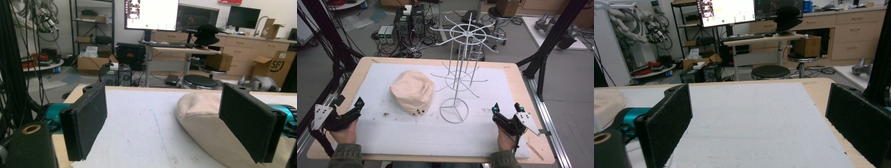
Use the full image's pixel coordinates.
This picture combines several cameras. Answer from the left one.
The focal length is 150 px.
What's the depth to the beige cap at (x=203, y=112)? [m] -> about 0.24 meters
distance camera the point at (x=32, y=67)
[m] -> about 2.17 meters
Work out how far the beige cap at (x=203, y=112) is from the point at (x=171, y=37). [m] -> about 2.54 meters
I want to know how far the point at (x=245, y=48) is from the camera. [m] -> about 2.84 meters
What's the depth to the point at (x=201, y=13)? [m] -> about 1.88 meters
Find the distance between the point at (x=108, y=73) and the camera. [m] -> about 1.55 meters
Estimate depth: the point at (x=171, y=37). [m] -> about 2.62 meters
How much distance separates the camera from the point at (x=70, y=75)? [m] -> about 2.38 meters
